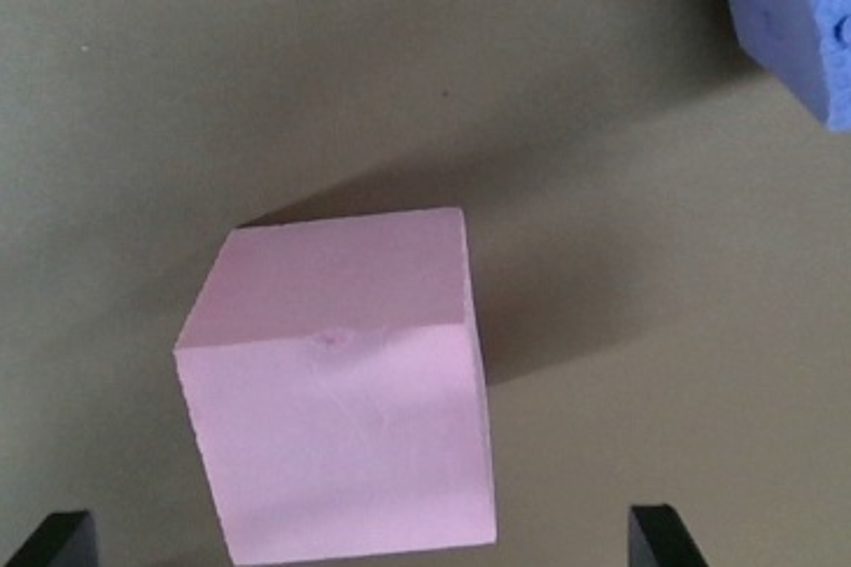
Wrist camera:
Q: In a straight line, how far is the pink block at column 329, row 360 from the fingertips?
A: 33 millimeters.
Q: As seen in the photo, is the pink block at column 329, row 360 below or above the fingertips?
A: Above.
